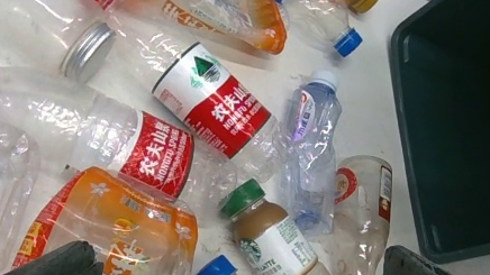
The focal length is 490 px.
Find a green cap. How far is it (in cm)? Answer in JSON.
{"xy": [245, 196], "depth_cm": 41.4}
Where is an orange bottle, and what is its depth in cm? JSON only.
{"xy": [209, 7], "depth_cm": 45.1}
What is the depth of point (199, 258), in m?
0.424
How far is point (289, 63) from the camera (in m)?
0.548
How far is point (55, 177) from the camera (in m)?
0.387
